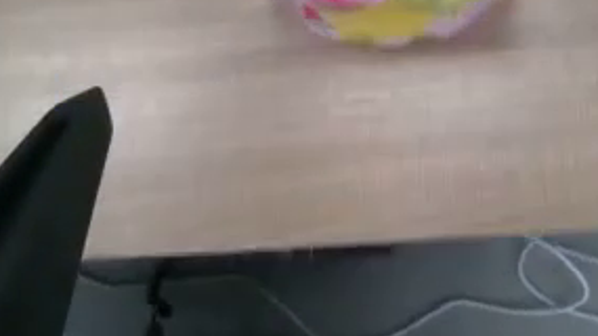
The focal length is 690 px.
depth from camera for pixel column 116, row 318 117.2 cm
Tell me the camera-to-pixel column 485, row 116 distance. 37.9 cm
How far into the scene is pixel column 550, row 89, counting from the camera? 37.4 cm
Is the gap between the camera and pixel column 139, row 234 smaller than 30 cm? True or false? false
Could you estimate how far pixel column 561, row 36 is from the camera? 37.6 cm
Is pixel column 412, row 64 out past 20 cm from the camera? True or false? true
